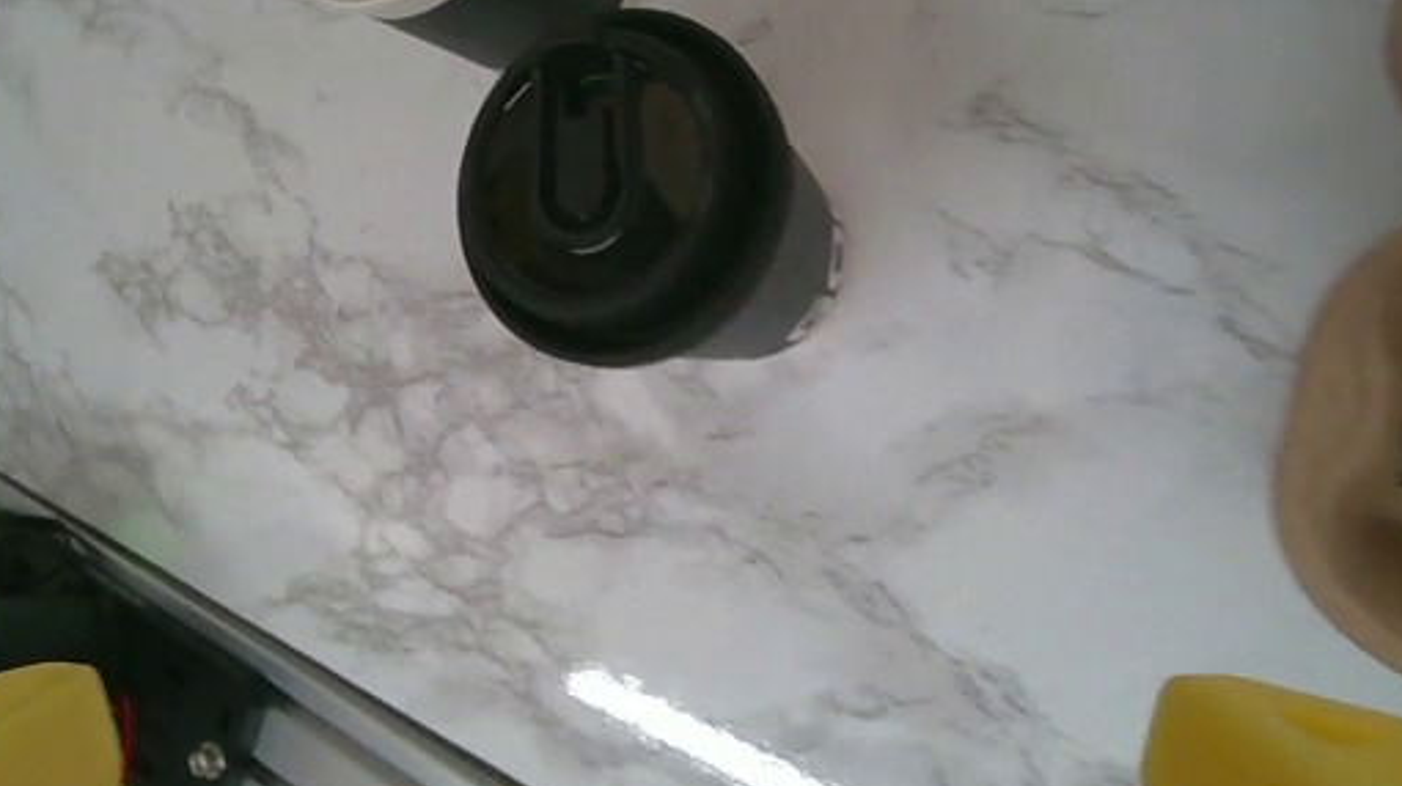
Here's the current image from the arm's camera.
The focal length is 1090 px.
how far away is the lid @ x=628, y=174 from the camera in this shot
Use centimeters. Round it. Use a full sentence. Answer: Measured from the camera, the lid @ x=628, y=174 is 25 cm away.
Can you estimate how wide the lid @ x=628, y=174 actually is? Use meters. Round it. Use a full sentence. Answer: In reality, the lid @ x=628, y=174 is 0.08 m wide.
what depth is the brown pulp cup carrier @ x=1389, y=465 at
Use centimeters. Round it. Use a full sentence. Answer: The brown pulp cup carrier @ x=1389, y=465 sits 25 cm from the camera.
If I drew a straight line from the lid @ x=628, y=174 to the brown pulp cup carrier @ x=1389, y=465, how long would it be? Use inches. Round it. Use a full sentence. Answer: A straight line from the lid @ x=628, y=174 to the brown pulp cup carrier @ x=1389, y=465 would be 7 in long.
